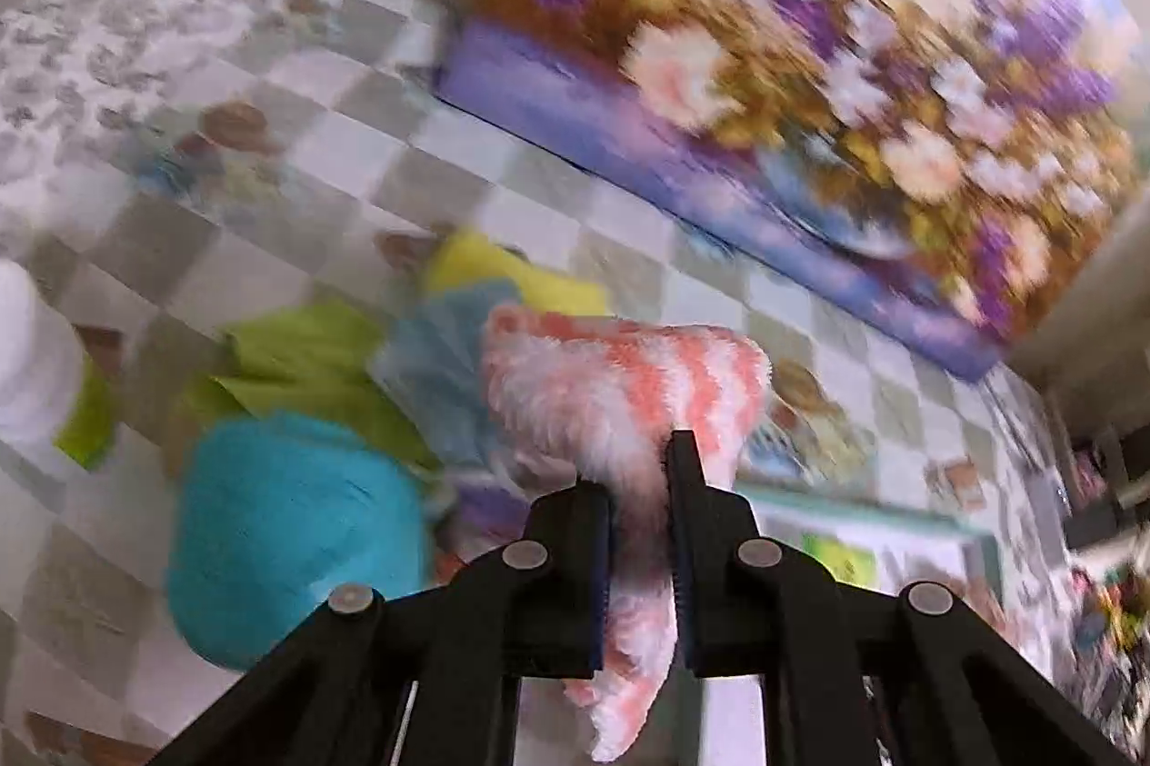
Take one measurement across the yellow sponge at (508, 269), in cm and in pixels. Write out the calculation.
Real size ≈ 8.8 cm
Edge pixels: (430, 259), (589, 281)
Apparent size = √((589 - 430)² + (281 - 259)²) = 161 px
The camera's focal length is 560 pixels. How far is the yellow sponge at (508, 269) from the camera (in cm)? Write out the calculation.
Depth = focal length · real size / apparent size = 560 · 8.8 / 161 = 30.6 cm
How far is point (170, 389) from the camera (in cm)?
19.5
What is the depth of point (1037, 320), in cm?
46.6
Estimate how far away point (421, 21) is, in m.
0.39
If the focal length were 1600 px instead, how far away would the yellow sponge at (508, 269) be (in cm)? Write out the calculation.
Depth = focal length · real size / apparent size = 1600 · 8.8 / 161 = 87.5 cm
